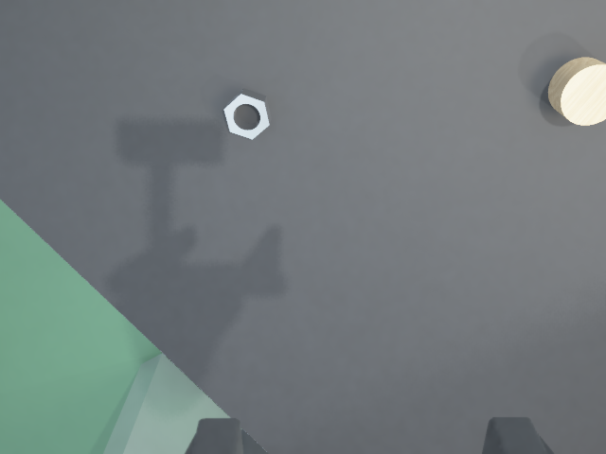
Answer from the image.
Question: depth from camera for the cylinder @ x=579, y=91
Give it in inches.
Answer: 11.8 inches

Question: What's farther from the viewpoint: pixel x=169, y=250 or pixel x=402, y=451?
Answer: Pixel x=402, y=451

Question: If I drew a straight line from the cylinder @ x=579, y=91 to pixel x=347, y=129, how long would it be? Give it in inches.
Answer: 5.4 inches

